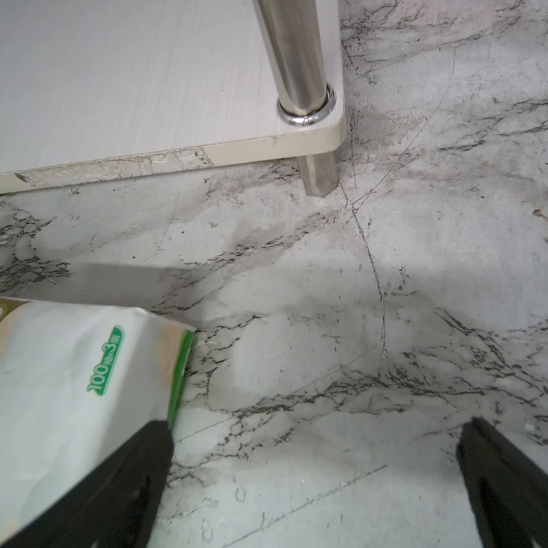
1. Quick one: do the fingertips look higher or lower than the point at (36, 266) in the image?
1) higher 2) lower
2
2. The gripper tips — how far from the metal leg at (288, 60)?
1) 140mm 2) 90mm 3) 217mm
1
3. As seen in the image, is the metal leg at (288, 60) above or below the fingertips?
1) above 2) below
1
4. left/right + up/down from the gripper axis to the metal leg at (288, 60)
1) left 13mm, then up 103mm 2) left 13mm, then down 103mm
1
